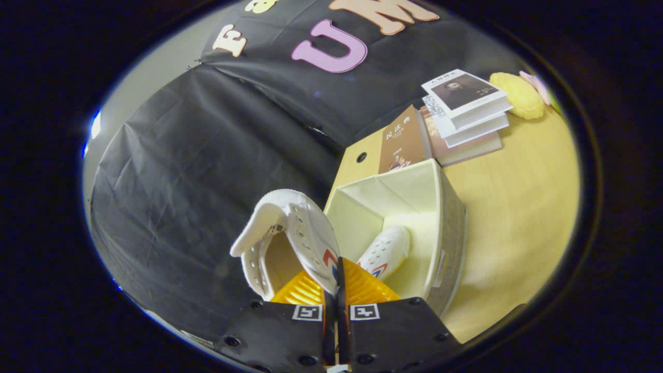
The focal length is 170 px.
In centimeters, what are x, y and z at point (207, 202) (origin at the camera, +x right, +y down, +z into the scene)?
(-58.4, 4.8, 61.1)

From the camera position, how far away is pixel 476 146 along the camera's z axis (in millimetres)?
257

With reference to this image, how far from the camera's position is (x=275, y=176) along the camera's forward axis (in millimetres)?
808

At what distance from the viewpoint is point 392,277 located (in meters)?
0.284

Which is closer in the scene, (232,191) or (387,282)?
(387,282)

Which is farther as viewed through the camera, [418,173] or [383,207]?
[383,207]

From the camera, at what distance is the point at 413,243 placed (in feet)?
0.974

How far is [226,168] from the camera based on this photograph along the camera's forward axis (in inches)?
26.90

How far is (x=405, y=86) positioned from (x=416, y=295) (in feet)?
2.961

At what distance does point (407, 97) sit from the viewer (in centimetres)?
65.8

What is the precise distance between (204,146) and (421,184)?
3.000 feet

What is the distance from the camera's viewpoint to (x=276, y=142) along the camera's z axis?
0.843 metres

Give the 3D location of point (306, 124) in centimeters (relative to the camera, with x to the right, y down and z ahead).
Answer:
(-18.5, -48.9, 97.0)

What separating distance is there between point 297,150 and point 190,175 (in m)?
0.590

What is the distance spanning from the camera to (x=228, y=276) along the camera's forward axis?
585 millimetres

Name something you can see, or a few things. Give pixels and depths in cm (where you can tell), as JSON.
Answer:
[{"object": "open cream fabric storage box", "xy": [446, 207], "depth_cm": 14.9}, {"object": "white canvas lace-up shoe", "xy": [290, 235]}, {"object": "matching white shoe", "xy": [385, 251], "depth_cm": 27.4}, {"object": "yellow counter", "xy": [518, 207]}]

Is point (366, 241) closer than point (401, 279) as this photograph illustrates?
No

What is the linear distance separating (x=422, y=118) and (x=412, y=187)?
1.126ft
